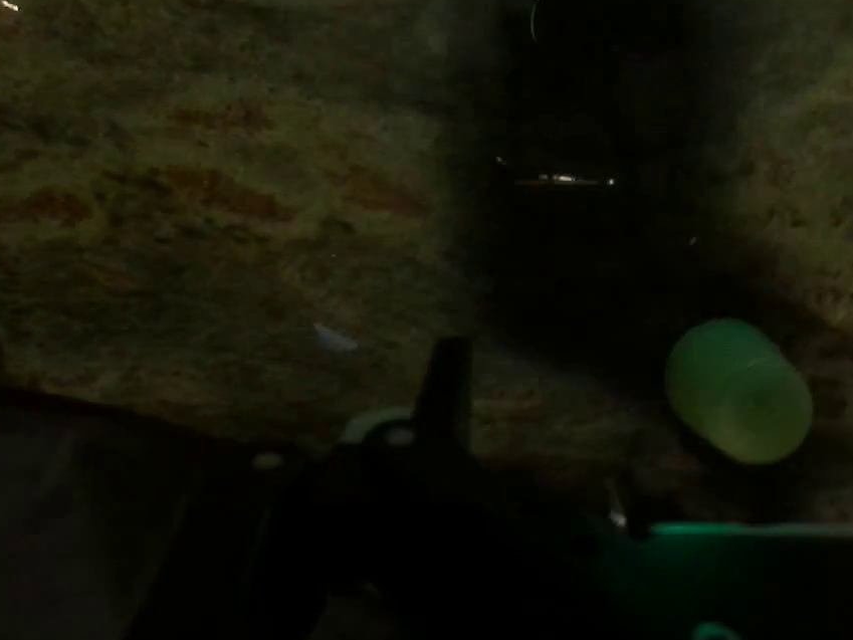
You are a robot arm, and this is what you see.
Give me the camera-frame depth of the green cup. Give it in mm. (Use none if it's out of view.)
397
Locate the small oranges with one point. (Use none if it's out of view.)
none
